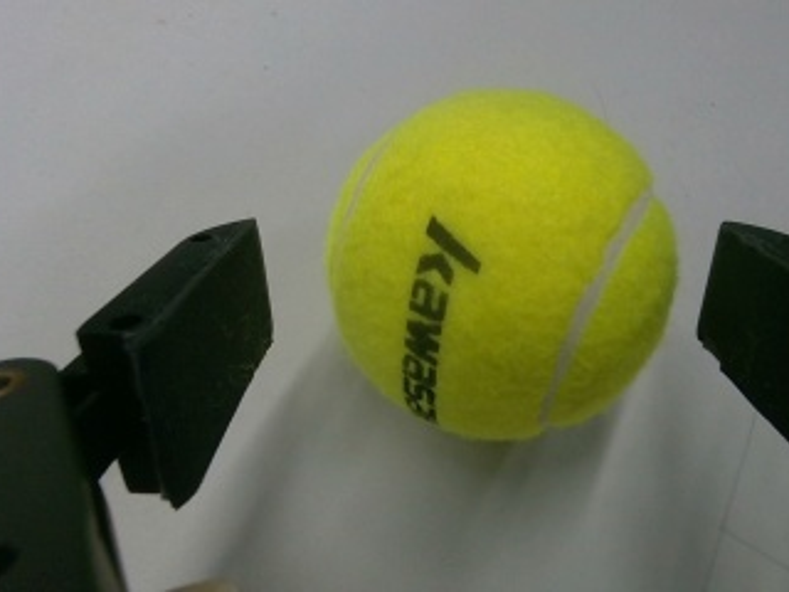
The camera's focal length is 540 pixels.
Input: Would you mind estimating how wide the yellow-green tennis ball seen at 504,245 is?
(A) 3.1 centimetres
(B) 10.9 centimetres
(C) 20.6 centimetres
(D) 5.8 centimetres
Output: D
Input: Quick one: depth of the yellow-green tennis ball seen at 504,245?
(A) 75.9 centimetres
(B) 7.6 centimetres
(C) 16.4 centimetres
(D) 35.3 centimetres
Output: B
